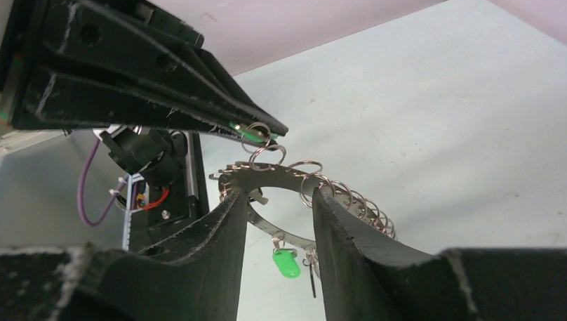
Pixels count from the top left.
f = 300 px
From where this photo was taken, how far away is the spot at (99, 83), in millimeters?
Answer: 127
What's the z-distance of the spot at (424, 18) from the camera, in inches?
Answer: 27.1
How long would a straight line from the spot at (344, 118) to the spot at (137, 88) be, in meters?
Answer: 0.459
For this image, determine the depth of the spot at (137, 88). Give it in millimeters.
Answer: 141
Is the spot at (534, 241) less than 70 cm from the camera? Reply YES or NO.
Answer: YES
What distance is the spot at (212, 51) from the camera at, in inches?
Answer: 28.8
